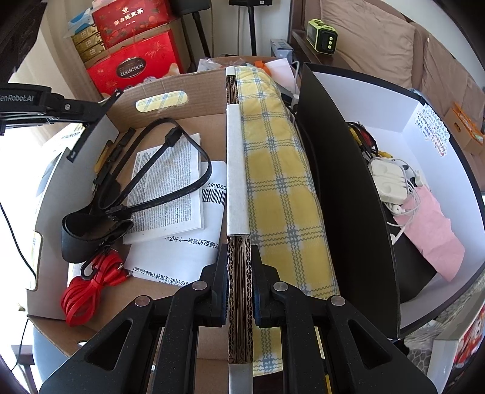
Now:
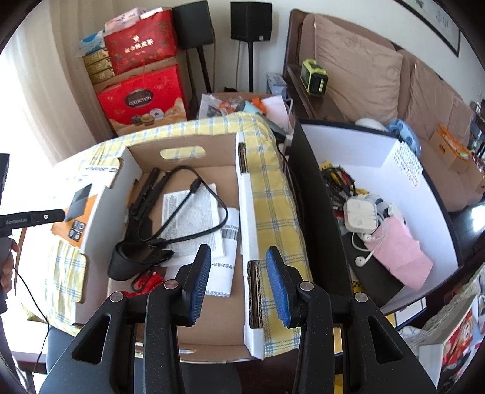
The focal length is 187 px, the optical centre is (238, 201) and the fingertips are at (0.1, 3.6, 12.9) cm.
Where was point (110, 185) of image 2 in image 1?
[73, 147]
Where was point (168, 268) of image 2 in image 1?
[133, 246]
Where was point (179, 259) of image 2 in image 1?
[144, 233]
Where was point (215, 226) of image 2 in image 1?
[192, 185]
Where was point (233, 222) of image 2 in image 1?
[219, 179]
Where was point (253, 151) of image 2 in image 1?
[251, 98]
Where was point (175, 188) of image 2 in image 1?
[150, 144]
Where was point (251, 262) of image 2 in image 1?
[235, 237]
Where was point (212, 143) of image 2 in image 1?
[194, 84]
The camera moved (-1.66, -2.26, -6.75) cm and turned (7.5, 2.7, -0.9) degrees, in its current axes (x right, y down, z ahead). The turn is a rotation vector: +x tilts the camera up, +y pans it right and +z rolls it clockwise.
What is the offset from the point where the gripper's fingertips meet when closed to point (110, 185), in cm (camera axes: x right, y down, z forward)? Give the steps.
In image 1: (73, 147)
Lens distortion: too large to triangulate
Depth ≈ 20.9 cm
Right of the camera ≈ -17.2 cm
Down from the camera ≈ -2.2 cm
Offset = (right, down, depth) − fingertips = (-17.2, -2.2, 20.9) − (0.1, 3.6, 12.9) = (-17.3, -5.8, 8.0) cm
If I closed now, would that point be between the fingertips? no
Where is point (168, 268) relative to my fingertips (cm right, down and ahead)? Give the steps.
In image 1: (133, 246)
Lens distortion: too large to triangulate
Depth ≈ 19.2 cm
Right of the camera ≈ -7.8 cm
Down from the camera ≈ 7.6 cm
Offset = (right, down, depth) − fingertips = (-7.8, 7.6, 19.2) − (0.1, 3.6, 12.9) = (-7.9, 4.0, 6.3) cm
If I closed now, would that point be between the fingertips? no
